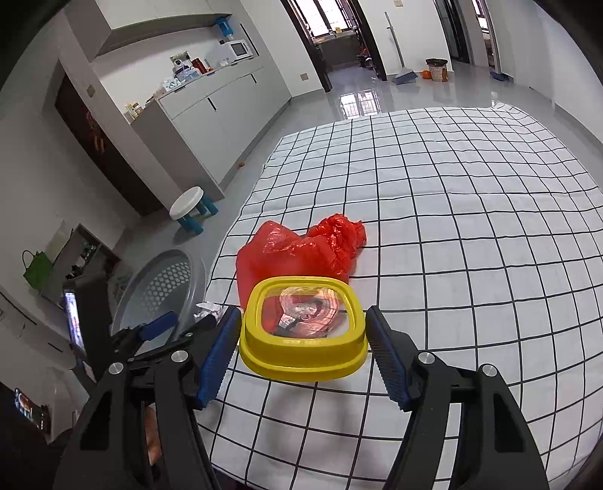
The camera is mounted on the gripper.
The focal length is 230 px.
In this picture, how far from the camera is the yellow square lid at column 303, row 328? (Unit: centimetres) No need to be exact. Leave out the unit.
11
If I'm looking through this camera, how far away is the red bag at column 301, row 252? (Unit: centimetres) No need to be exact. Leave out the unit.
19
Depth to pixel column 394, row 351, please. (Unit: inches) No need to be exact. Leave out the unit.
3
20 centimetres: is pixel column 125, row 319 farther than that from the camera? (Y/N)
Y
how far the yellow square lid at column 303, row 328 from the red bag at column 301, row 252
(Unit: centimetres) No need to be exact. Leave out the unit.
8
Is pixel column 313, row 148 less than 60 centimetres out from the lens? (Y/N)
Y
